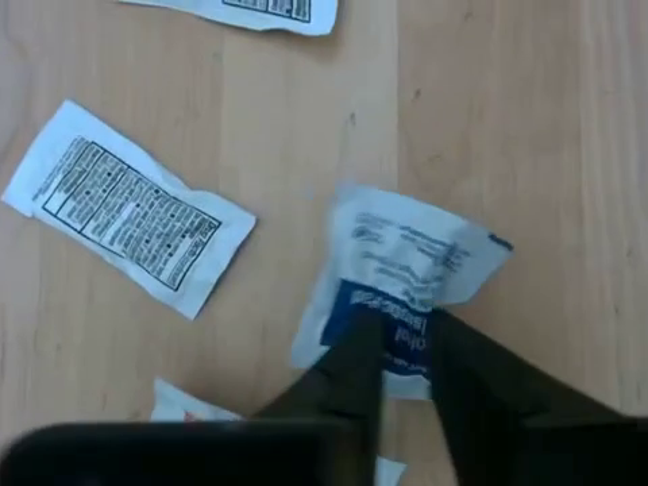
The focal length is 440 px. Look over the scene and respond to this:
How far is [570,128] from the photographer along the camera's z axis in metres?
0.092

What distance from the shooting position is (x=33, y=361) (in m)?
0.097

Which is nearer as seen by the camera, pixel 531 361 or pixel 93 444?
pixel 93 444

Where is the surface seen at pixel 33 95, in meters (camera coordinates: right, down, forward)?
(-0.062, -0.032, 0.098)

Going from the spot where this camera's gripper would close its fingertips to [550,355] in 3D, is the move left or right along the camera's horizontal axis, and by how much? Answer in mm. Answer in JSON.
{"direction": "right", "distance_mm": 30}

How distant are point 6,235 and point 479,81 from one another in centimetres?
10.9

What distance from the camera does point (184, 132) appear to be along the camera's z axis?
9.7cm

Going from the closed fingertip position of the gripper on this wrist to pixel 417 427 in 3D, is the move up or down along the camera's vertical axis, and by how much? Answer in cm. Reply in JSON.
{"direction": "down", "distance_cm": 1.9}

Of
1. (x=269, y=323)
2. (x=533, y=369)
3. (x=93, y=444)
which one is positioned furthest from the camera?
(x=269, y=323)

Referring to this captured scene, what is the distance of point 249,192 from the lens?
3.67 inches

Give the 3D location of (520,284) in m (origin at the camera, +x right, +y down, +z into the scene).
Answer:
(0.043, 0.009, 0.093)

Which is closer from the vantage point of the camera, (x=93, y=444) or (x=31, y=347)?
(x=93, y=444)

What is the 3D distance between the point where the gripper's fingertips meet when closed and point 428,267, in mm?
27

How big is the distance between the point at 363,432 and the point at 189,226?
5.5cm

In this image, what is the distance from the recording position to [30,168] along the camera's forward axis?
10.0 centimetres

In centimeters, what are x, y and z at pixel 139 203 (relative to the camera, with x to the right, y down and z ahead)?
(-3.8, -0.8, 9.4)

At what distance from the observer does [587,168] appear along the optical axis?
0.301 ft

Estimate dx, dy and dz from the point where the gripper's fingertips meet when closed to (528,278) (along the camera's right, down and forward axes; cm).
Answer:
(2.6, -1.2, -1.5)

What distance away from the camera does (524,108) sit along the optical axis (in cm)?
9.3

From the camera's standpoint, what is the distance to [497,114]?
93 millimetres

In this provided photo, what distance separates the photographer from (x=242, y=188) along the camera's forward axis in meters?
0.093

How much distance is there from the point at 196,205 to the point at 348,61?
0.045m

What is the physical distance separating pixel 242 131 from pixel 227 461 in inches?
2.88

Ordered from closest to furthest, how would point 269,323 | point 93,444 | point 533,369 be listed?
point 93,444 < point 533,369 < point 269,323

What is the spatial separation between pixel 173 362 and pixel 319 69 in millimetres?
69

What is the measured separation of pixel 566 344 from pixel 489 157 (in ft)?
0.145

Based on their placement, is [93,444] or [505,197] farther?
[505,197]
